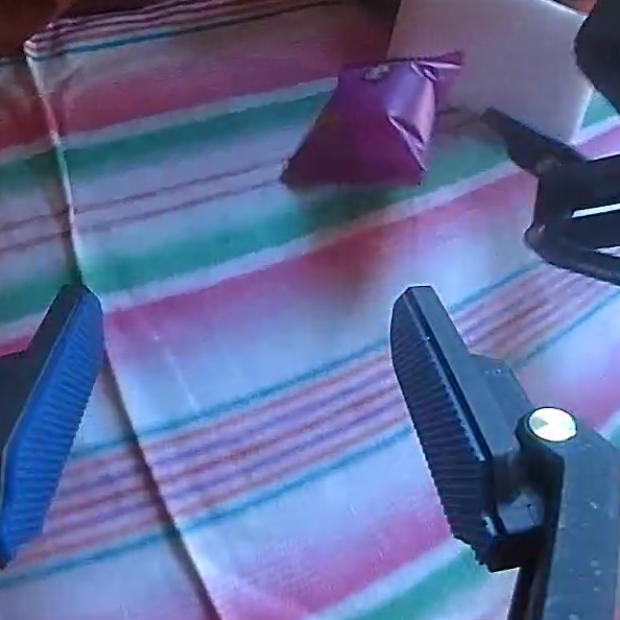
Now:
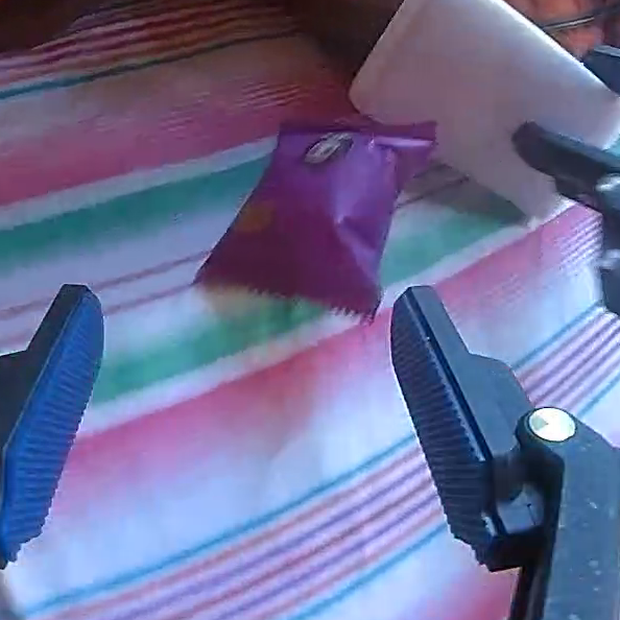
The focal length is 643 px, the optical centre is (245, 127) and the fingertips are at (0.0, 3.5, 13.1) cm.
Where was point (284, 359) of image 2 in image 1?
[353, 236]
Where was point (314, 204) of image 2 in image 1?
[374, 108]
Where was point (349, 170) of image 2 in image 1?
[398, 83]
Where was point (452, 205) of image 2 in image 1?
[470, 136]
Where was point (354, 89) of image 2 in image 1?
[392, 42]
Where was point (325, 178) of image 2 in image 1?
[381, 90]
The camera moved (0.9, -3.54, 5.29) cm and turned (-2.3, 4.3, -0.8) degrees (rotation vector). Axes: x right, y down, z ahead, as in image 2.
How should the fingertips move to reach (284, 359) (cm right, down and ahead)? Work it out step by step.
In image 1: (353, 236)
Lens distortion: small
Corrected for the turn = (353, 236) rotated by (2.3, -4.3, 0.8) degrees = (302, 210)
Disparity in y = 210 - 359 = -149 px
Pixels from centre = 210 - 127 = 83 px
Depth = (focal length * move down - pixels from centre * move ahead) / disparity = (643 * (-3.54) - 83 * 5.29) / (-149) = (-2276.22 - 439.07) / (-149) = -2715.29 / (-149) = 18.2 cm
Right of the camera: about 1.2 cm
Down from the camera: about 6.9 cm
From the fingertips = (right, down, depth) - fingertips = (1.2, 6.9, 18.2) - (0.0, 3.5, 13.1) = (1.2, 3.4, 5.1) cm
Between the fingers? no
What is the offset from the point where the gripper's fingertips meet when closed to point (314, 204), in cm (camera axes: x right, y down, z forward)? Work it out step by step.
In image 1: (374, 108)
Lens distortion: small
Corrected for the turn = (374, 108) rotated by (2.3, -4.3, 0.8) degrees = (325, 84)
Disparity in y = 84 - 204 = -120 px
Pixels from centre = 84 - 127 = -43 px
Depth = (focal length * move down - pixels from centre * move ahead) / disparity = (643 * (-3.54) - (-43) * 5.29) / (-120) = (-2276.22 - (-227.47)) / (-120) = -2048.75 / (-120) = 17.1 cm
Right of the camera = (x - centre x) * depth / focal length = (314 - 245) * 17.1 / 643 = 1.8 cm
Down from the camera = (y - centre y) * depth / focal length = (204 - 127) * 17.1 / 643 = 2.0 cm
From the fingertips = (right, down, depth) - fingertips = (1.8, 2.0, 17.1) - (0.0, 3.5, 13.1) = (1.8, -1.5, 4.0) cm
Between the fingers? no
